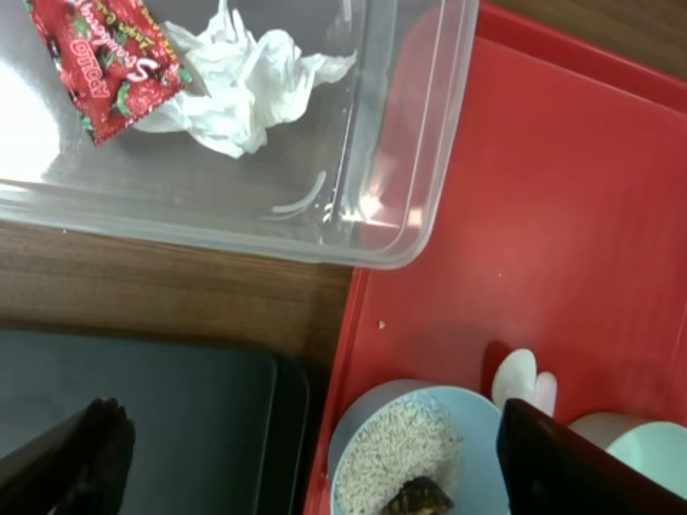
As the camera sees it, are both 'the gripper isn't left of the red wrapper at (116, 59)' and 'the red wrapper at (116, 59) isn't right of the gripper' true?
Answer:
yes
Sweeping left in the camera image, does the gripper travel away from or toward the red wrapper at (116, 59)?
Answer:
toward
